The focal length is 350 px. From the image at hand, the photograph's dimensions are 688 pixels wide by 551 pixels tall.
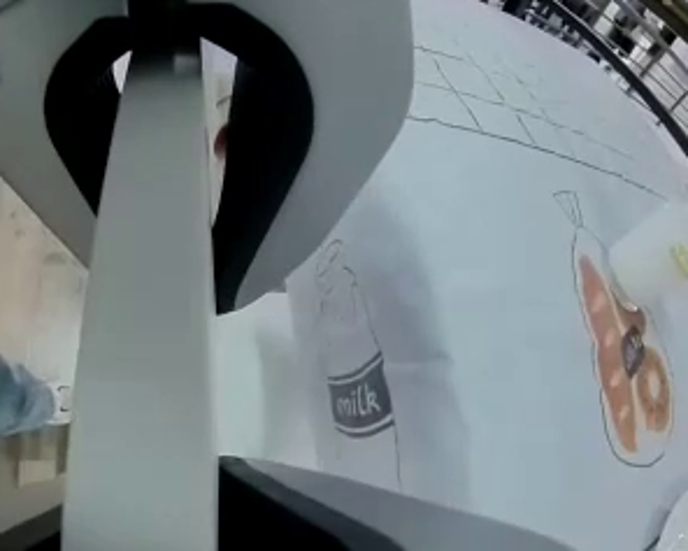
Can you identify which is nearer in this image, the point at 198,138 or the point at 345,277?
the point at 198,138

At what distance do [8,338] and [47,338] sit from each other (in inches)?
4.40

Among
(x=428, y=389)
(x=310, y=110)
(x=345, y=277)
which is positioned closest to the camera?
(x=310, y=110)

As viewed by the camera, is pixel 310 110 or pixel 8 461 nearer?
pixel 310 110

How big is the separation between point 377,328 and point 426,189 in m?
0.085

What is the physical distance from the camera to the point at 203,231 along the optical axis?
0.062 m

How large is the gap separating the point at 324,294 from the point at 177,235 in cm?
22.6

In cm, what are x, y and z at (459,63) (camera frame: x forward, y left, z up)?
(33.9, -12.5, 20.1)

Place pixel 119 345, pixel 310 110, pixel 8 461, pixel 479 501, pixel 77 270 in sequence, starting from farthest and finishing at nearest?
pixel 77 270 → pixel 8 461 → pixel 479 501 → pixel 310 110 → pixel 119 345

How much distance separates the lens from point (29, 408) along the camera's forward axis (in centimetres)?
49.9

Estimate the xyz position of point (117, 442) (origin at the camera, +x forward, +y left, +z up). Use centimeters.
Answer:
(4.0, 3.1, -2.5)

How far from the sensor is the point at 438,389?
6.67 inches

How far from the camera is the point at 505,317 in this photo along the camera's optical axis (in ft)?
0.633

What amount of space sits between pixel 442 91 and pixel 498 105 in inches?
2.62

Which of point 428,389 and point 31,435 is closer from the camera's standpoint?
point 428,389

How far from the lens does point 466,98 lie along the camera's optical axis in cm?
30.1

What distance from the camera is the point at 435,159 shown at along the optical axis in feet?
0.771

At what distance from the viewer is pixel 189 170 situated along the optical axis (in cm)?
6.8

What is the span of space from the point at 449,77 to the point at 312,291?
225mm

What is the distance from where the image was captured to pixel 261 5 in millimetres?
50

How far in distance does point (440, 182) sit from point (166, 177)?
0.189 meters

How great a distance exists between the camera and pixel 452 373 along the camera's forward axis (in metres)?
0.167

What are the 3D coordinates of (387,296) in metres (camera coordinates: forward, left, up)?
(0.208, -0.024, -0.012)
